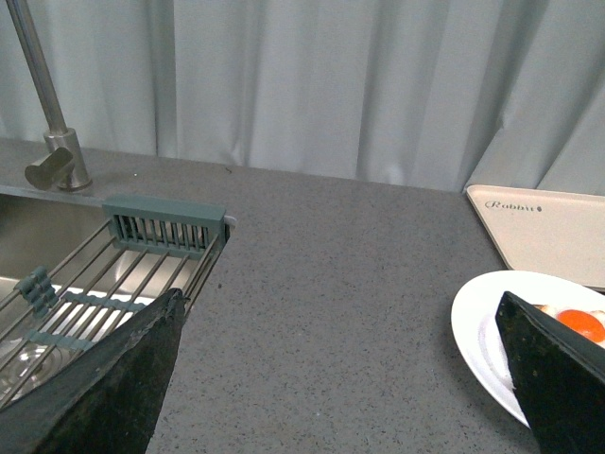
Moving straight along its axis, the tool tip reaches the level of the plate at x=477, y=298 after 9.8 inches.
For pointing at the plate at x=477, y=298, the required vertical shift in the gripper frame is down.
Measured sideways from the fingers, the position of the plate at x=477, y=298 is 7.4 inches right.
